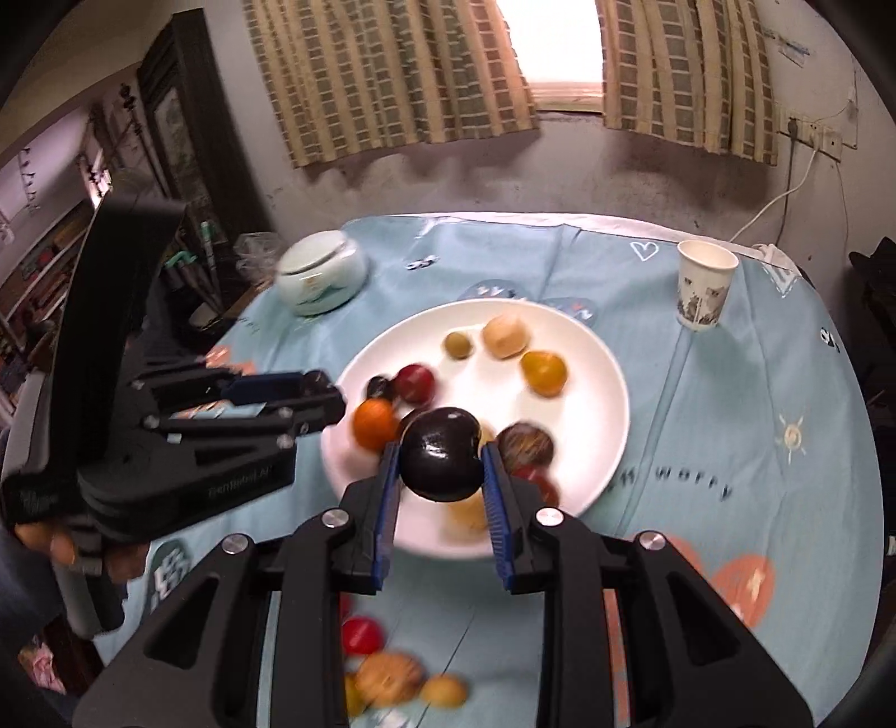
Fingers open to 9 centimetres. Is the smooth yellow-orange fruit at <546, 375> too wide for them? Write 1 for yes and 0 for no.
0

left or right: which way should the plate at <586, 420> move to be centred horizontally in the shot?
left

